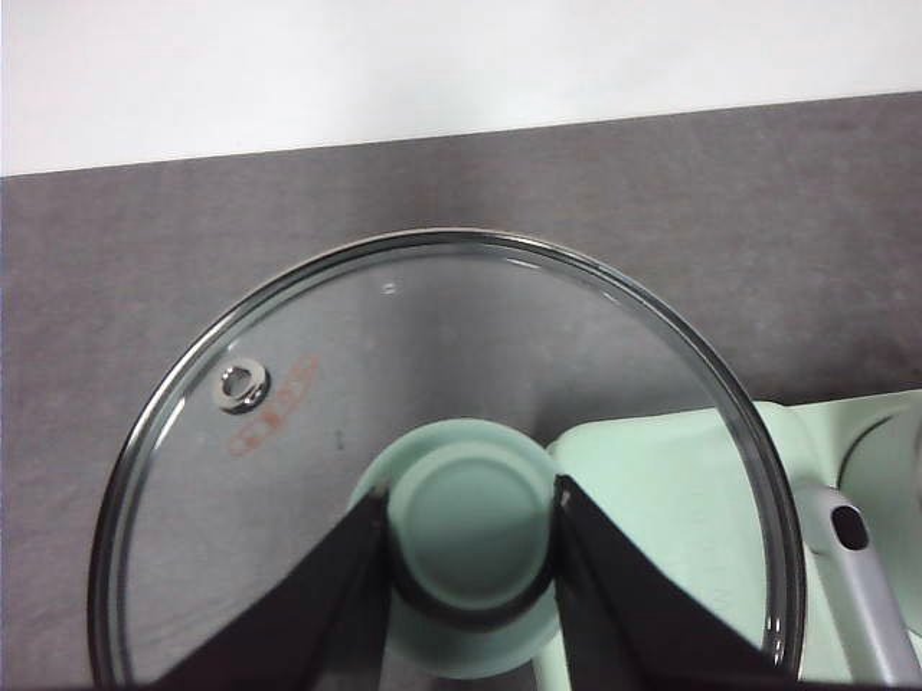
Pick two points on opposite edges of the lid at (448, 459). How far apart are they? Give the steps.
True size ≈ 15.6 cm
Endpoints: (120, 459), (775, 459)
Apparent size = 775 - 120 = 655 px
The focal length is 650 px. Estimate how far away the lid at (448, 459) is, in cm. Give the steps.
Distance = focal length * true size / apparent size = 650 * 15.6 / 655 = 15.5 cm
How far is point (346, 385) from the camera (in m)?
0.167
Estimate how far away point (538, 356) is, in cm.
17.6
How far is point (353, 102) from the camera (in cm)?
56.9
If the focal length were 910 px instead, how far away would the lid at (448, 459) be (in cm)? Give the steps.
Distance = focal length * true size / apparent size = 910 * 15.6 / 655 = 21.7 cm
